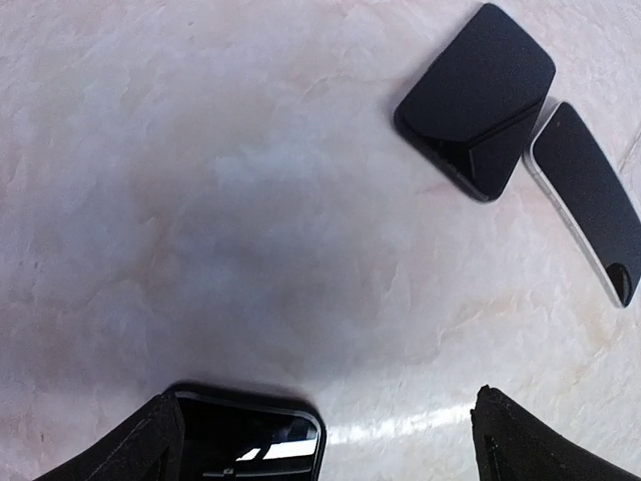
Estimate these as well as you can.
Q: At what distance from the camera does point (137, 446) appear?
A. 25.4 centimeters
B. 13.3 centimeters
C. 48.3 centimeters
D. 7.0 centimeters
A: D
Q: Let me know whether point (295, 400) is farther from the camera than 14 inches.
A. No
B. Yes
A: A
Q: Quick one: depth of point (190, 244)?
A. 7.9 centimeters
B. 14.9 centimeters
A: B
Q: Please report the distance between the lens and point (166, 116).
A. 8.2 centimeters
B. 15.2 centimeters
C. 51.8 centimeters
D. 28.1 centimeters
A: B
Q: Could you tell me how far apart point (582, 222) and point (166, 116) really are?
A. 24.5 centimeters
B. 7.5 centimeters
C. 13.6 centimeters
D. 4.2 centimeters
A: A
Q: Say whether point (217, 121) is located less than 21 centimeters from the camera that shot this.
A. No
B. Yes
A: B
